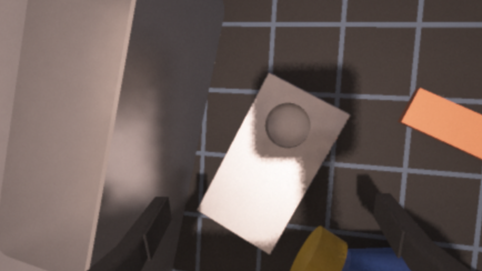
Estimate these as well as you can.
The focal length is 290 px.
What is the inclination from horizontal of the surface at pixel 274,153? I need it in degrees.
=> 0
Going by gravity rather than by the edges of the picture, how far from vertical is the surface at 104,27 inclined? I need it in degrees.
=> 90
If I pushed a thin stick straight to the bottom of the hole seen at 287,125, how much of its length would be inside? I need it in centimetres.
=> 1.0
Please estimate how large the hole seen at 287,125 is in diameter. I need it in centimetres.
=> 2.4
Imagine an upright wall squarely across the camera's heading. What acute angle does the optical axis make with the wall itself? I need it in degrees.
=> 14
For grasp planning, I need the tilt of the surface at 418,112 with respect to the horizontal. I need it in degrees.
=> 0
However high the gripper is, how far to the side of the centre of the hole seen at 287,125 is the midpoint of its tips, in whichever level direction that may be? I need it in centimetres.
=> 3.2
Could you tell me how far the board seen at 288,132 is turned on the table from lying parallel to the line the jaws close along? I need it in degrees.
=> 60
